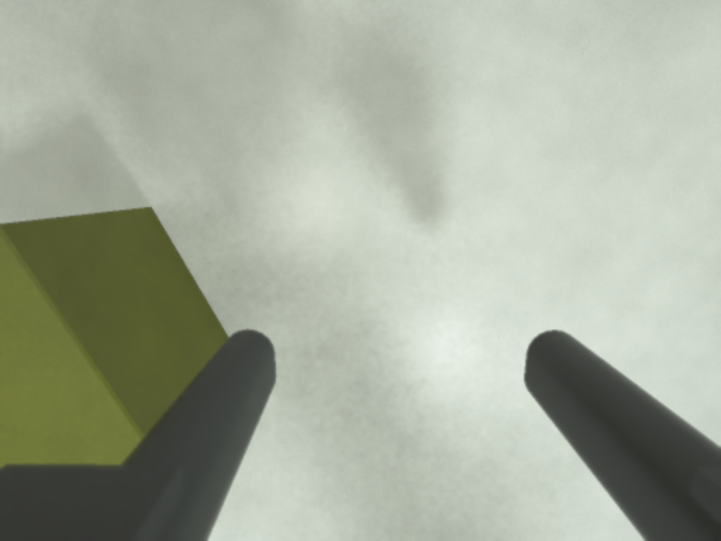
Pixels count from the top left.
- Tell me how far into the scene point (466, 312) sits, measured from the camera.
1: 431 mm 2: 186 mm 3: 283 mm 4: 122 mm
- 2
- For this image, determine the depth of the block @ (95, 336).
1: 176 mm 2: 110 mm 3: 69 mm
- 2
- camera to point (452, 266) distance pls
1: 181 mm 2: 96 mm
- 1
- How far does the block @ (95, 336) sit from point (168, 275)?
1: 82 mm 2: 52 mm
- 2
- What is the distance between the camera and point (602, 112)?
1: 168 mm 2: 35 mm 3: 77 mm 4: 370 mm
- 1
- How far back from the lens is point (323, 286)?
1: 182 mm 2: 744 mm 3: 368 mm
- 1
